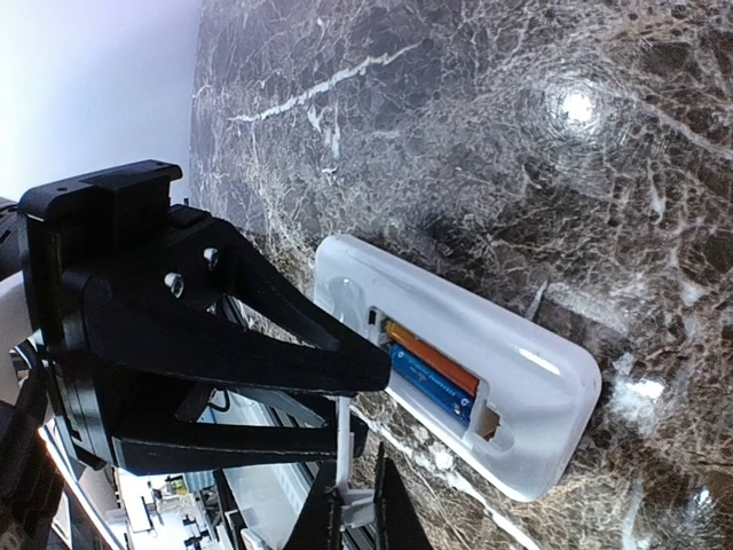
farther object (the blue battery @ <434, 389> | the remote @ <538, 401>): blue battery
further back: the spot at <162, 339> or the orange-red battery @ <430, 359>: orange-red battery @ <430, 359>
the spot at <443, 154>-the spot at <575, 164> closer to camera: spot at <575, 164>
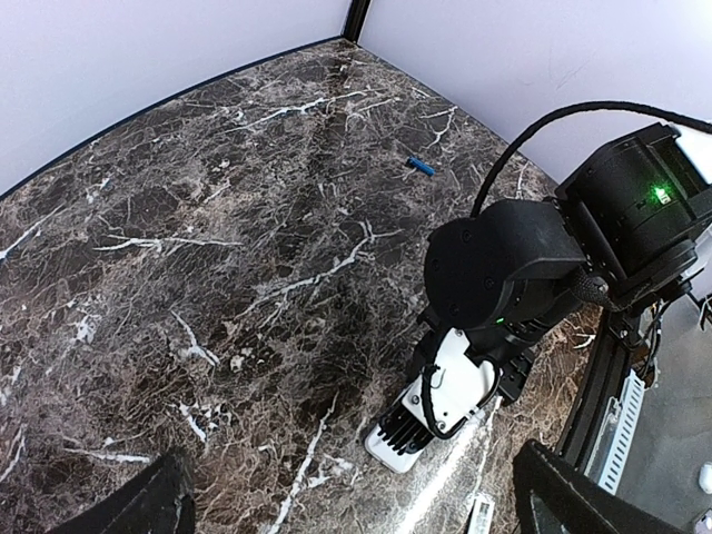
farther object (the spot at <200, 306> | the spot at <603, 83>): spot at <603, 83>
further back: the cover @ <481, 514> or the blue battery @ <421, 167>: blue battery
the spot at <115, 124>-the spot at <159, 270> closer to camera: spot at <159, 270>
